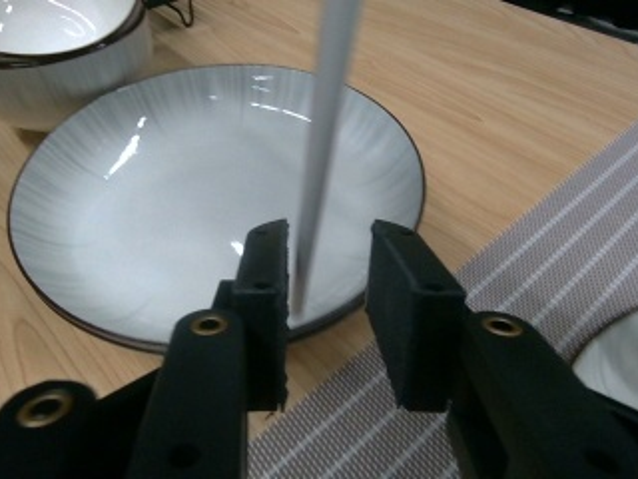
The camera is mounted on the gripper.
Q: If I drew a straight line from the placemat at (605, 222) to the spot at pixel (206, 182), how long would it be?
A: 0.207 m
Q: So which is further, the spot at pixel (479, 112) or the placemat at (605, 222)?
A: the spot at pixel (479, 112)
Q: What is the distance between the camera and the spot at pixel (479, 144)?
A: 0.274 m
Q: depth from camera for the spot at pixel (258, 304)
A: 0.074 m
Q: The spot at pixel (82, 70) vs the spot at pixel (355, 398): is the first one nearer the camera? (Y/N)
A: N
Q: Say the depth of the spot at pixel (270, 240).
A: 0.094 m
Q: please estimate depth for the spot at pixel (206, 182)
A: 0.225 m
Q: how far is the spot at pixel (479, 112) from the spot at pixel (270, 240) in real life
A: 0.250 m
